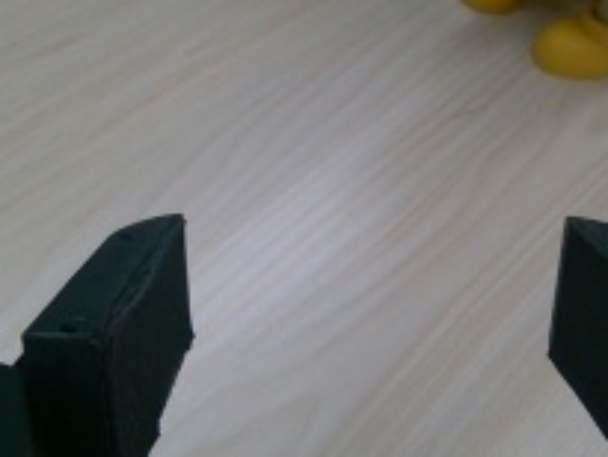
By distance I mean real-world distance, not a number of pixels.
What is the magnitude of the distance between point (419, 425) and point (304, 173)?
130mm

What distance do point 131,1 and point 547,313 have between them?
0.956ft

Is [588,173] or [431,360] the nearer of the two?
[431,360]

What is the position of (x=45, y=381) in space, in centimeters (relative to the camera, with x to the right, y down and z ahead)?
(-2.7, 1.6, 6.8)

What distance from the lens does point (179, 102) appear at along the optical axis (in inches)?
13.28

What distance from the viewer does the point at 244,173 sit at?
0.311 metres

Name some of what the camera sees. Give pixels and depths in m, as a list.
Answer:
- yellow feet [582,40]: 0.340 m

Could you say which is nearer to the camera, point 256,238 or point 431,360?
point 431,360

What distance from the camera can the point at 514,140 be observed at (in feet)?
1.054

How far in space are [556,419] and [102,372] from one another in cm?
21.8

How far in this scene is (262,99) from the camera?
338 millimetres

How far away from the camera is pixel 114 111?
334 mm

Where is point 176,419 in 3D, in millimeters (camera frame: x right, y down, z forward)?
(-48, 72, 243)

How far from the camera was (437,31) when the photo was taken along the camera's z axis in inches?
14.53

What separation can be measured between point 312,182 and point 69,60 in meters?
0.159

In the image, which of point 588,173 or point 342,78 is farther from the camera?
point 342,78

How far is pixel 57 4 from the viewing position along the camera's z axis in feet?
1.261

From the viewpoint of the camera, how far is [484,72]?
13.74 inches
